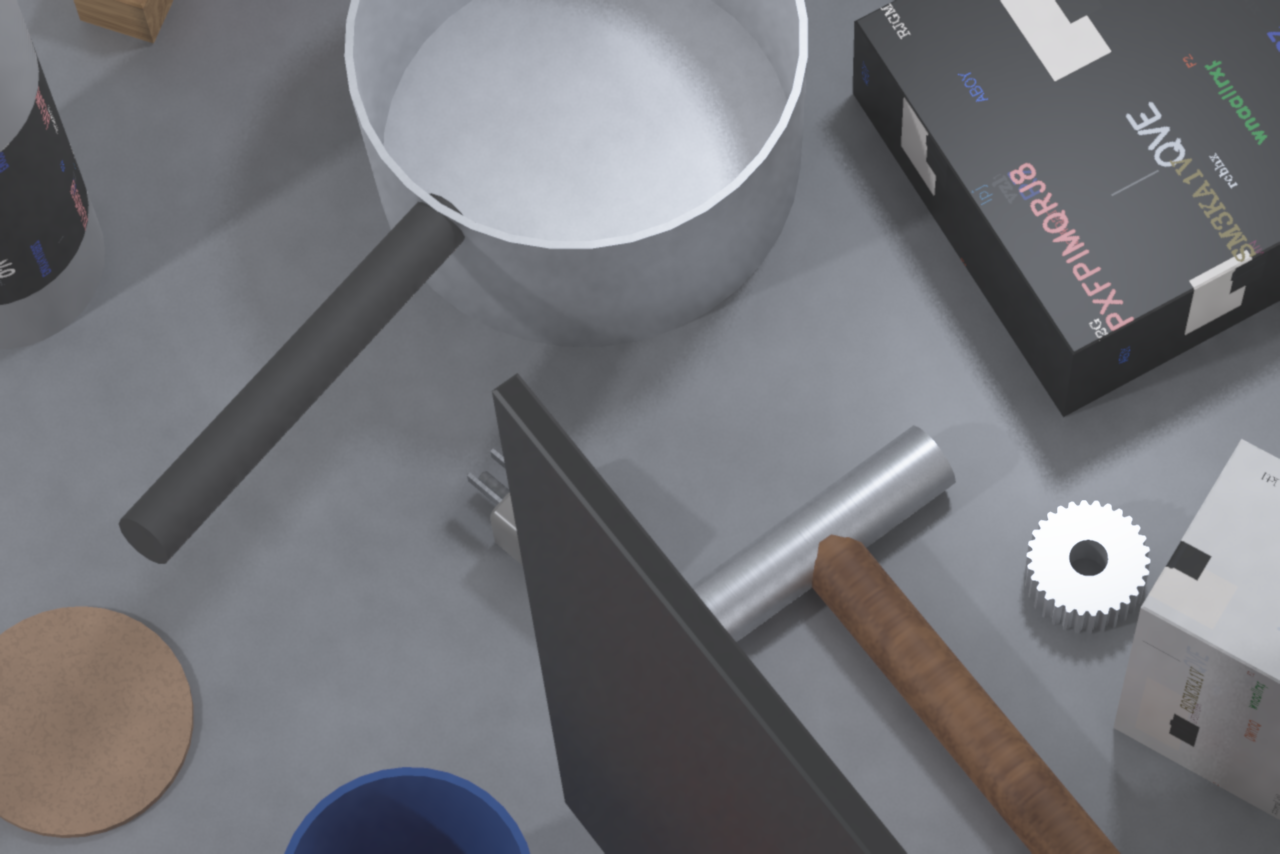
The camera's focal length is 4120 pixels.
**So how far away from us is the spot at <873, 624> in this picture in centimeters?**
150 centimeters

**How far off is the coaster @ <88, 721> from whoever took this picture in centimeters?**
151 centimeters

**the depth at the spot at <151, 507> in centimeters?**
141 centimeters

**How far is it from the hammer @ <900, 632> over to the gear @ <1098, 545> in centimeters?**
8 centimeters

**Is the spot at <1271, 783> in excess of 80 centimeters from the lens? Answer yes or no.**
yes

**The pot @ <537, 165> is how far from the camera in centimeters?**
159 centimeters

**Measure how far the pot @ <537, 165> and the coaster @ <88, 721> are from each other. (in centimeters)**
28 centimeters

